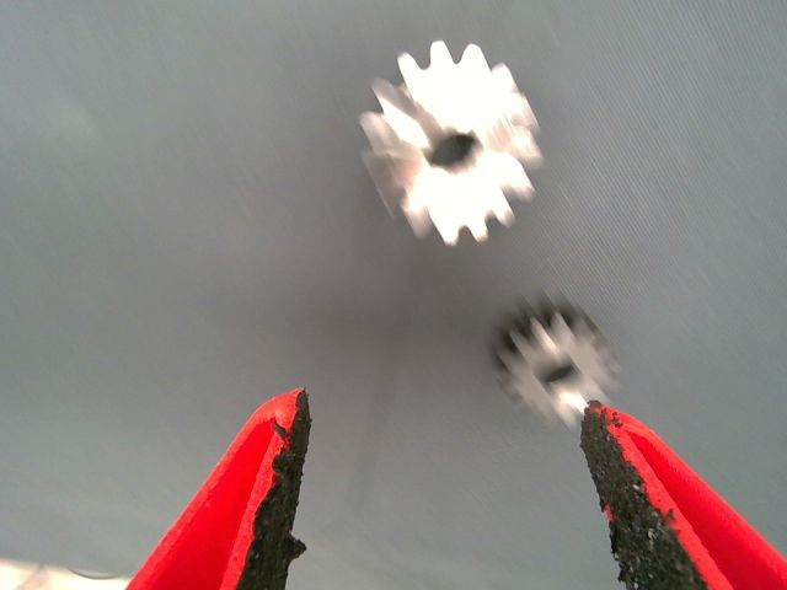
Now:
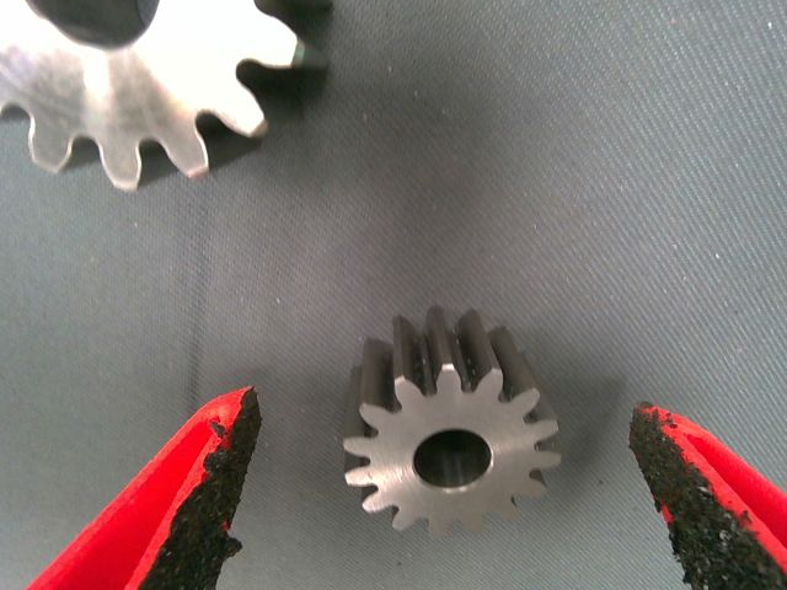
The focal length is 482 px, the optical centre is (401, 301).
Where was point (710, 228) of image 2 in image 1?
[704, 259]
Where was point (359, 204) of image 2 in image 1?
[515, 239]
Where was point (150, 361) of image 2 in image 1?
[381, 321]
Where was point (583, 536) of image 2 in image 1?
hidden
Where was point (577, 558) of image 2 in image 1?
hidden
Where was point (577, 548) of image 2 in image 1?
hidden
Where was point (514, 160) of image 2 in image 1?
[600, 220]
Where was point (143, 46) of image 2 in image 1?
[467, 179]
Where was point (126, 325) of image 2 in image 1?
[374, 299]
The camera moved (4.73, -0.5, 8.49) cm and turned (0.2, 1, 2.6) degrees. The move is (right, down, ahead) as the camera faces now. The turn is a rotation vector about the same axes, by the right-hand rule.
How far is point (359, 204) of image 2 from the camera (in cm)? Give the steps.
Match in image 1: (515, 239)
Lens distortion: small
With the camera's turn undone = (515, 239) rotated by (-0.2, -1, -2.6) degrees = (503, 236)
Shift in x = 503 - 359 = 144 px
Pixels from centre = 503 - 401 = 102 px
Depth = (focal length · move right - pixels from centre · move ahead) / shift = (482 · 4.73 - 102 · 8.49) / 144 = (2279.86 - 865.98) / 144 = 1413.88 / 144 = 9.8 cm
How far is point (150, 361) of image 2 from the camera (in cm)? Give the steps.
Match in image 1: (381, 321)
Lens distortion: small
With the camera's turn undone = (381, 321) rotated by (-0.2, -1, -2.6) degrees = (374, 324)
Shift in x = 374 - 150 = 224 px
Pixels from centre = 374 - 401 = -27 px
Depth = (focal length · move right - pixels from centre · move ahead) / shift = (482 · 4.73 - (-27) · 8.49) / 224 = (2279.86 - (-229.23)) / 224 = 2509.09 / 224 = 11.2 cm
